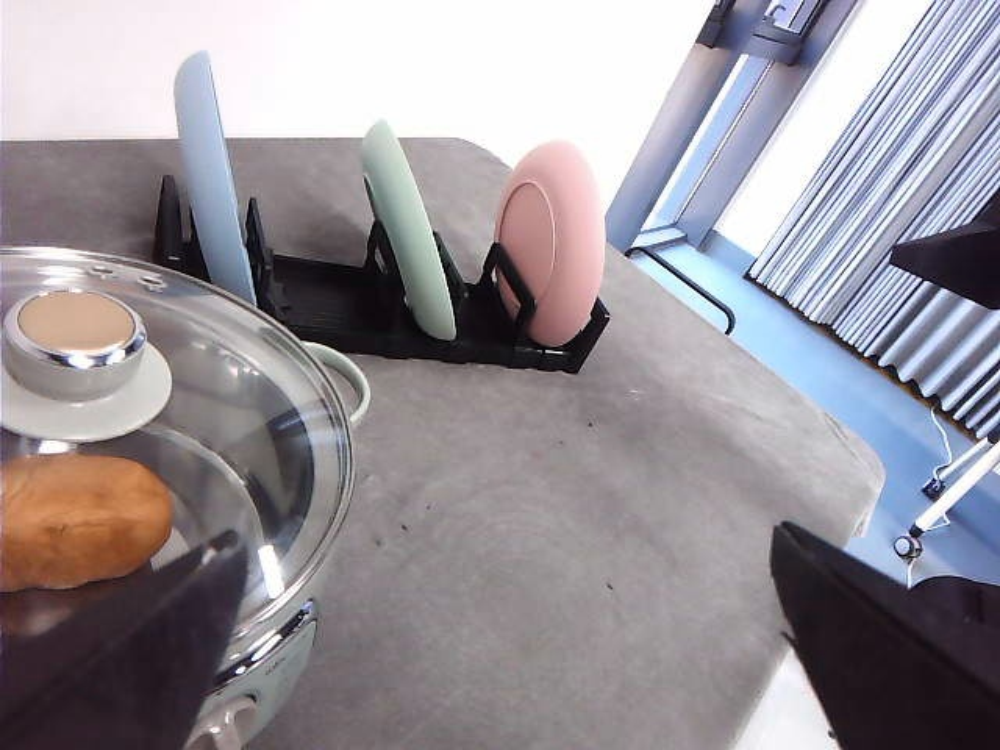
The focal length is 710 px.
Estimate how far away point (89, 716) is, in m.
0.080
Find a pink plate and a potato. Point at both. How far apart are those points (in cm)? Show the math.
Pink plate: pixel (552, 241), depth ≈ 65.0 cm
Potato: pixel (78, 522), depth ≈ 31.5 cm
Gap across the image ≈ 29.2 cm
Depth gap = 65.0 − 31.5 = 33.5 cm
Straight-line distance = √(gap across the image² + depth gap²) = √(29.2² + 33.5²) = 44.4 cm
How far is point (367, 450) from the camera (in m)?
0.556
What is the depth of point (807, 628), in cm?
10.5
